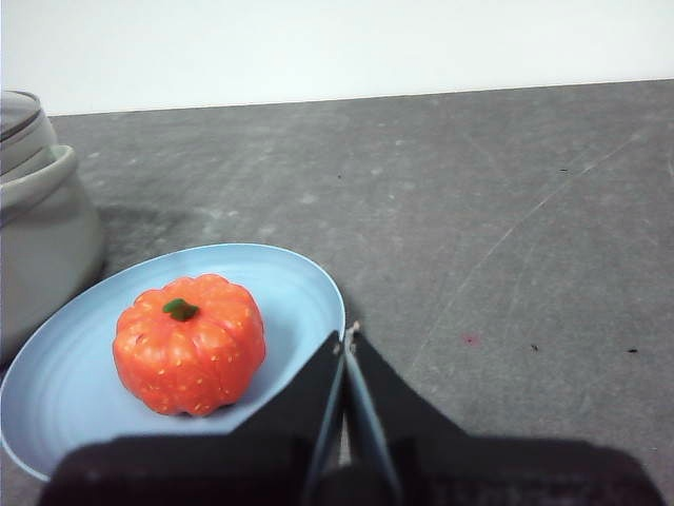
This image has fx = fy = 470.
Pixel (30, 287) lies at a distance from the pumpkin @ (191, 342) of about 13.7 centimetres.
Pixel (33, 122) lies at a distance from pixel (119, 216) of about 18.7 centimetres.
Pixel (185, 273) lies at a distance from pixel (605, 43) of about 62.2 centimetres.
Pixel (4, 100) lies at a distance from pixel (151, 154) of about 26.5 centimetres.
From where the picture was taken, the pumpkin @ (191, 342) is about 24.1 centimetres away.
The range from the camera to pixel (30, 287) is 30.1 centimetres.
